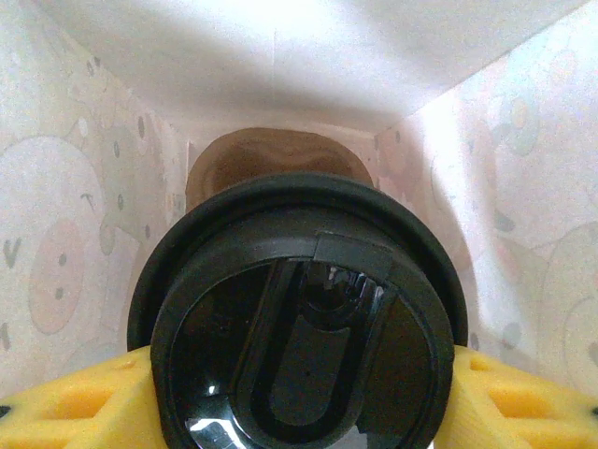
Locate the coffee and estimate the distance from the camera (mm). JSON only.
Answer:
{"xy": [301, 349], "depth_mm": 79}

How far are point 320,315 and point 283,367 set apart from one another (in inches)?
0.54

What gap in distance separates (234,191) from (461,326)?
6.7 centimetres

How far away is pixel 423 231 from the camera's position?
0.090 m

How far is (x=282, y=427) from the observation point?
0.081 meters

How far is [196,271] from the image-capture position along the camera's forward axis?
0.075 metres

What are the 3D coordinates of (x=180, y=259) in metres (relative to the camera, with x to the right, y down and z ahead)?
(-0.029, 0.008, 0.091)

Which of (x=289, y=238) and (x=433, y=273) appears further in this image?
(x=433, y=273)

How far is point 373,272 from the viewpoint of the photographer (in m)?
0.074

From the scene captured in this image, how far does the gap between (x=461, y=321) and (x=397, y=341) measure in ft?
0.086

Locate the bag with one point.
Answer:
[76,196]

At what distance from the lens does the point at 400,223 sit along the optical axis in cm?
9.0

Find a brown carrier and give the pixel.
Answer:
[272,154]

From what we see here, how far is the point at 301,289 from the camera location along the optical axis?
76mm

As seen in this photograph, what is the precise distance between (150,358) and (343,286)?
4.6 centimetres

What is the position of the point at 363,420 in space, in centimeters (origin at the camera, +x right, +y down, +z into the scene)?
(1.5, 4.4, 8.3)

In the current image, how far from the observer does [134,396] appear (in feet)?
0.230

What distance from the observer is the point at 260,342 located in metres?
0.077
